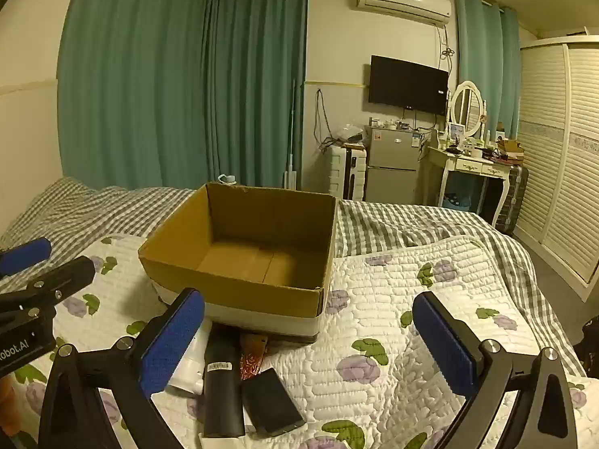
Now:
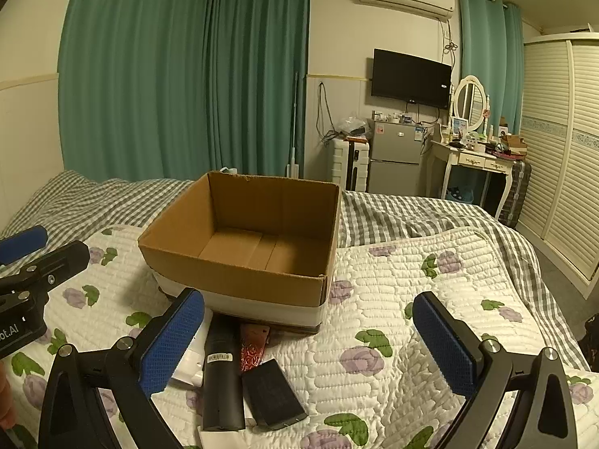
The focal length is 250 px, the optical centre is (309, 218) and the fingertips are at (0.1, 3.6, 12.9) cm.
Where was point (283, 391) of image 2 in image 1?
[282, 399]
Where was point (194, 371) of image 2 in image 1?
[195, 379]
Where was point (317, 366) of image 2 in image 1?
[315, 374]
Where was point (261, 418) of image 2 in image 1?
[260, 425]
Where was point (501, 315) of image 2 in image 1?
[495, 323]
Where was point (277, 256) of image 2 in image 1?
[275, 266]
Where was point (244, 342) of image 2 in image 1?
[243, 351]
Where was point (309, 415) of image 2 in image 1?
[307, 422]
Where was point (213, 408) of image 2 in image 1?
[213, 416]
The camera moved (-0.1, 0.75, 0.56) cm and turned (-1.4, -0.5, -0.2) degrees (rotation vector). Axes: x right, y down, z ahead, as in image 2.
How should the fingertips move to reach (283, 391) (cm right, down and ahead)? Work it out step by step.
In image 1: (282, 399)
Lens distortion: too large to triangulate
Depth by eye ≈ 18.3 cm
Right of the camera ≈ -2.3 cm
Down from the camera ≈ 15.5 cm
Offset = (right, down, depth) − fingertips = (-2.3, 15.5, 18.3) − (0.1, 3.6, 12.9) = (-2.4, 11.9, 5.4) cm
Would the fingertips close on that exact spot? no
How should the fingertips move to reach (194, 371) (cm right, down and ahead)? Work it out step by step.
In image 1: (195, 379)
Lens distortion: too large to triangulate
Depth by eye ≈ 20.1 cm
Right of the camera ≈ -11.7 cm
Down from the camera ≈ 15.6 cm
Offset = (right, down, depth) − fingertips = (-11.7, 15.6, 20.1) − (0.1, 3.6, 12.9) = (-11.8, 12.0, 7.2) cm
Would the fingertips close on that exact spot? no
